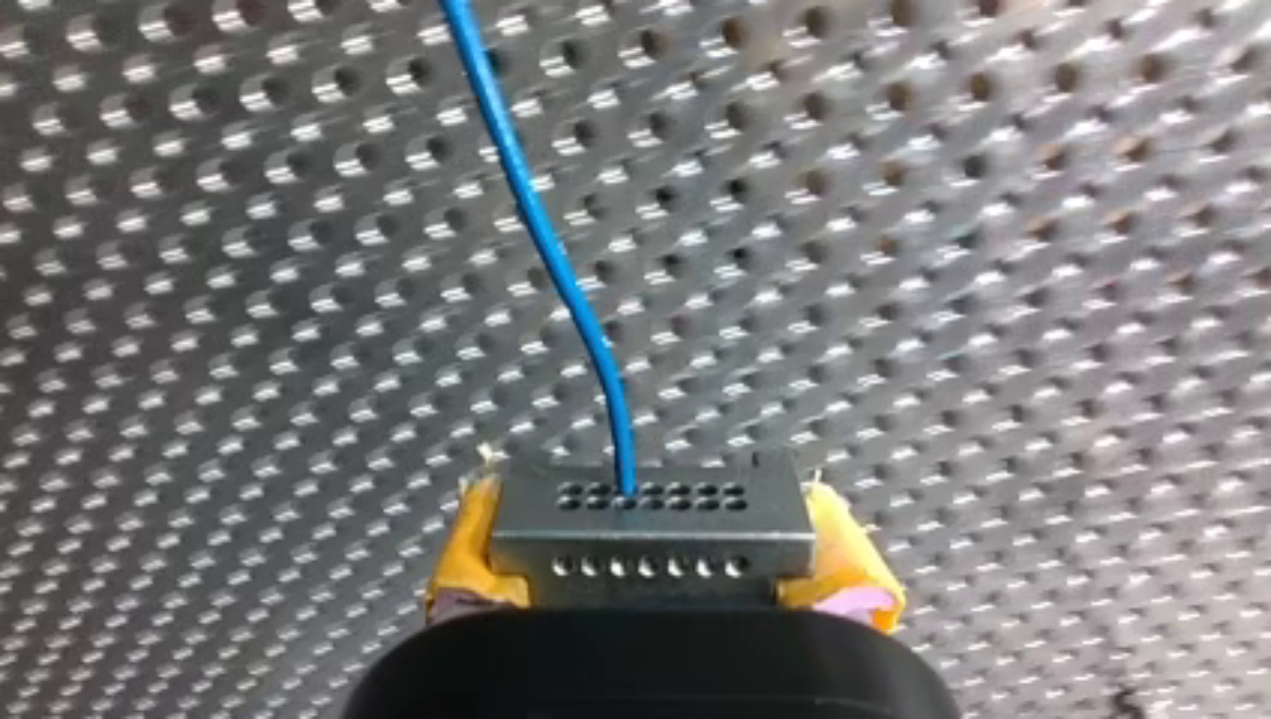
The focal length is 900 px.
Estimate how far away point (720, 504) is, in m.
0.127
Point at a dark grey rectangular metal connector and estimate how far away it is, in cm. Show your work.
Location: (693, 543)
Edges: (496, 528), (810, 528)
Apparent size = 810 − 496 = 314 px
Actual size ≈ 4.3 cm
Distance = focal length × actual size ÷ apparent size = 900 × 4.3 ÷ 314 = 12.3 cm
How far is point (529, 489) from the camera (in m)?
0.131
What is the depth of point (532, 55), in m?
0.227
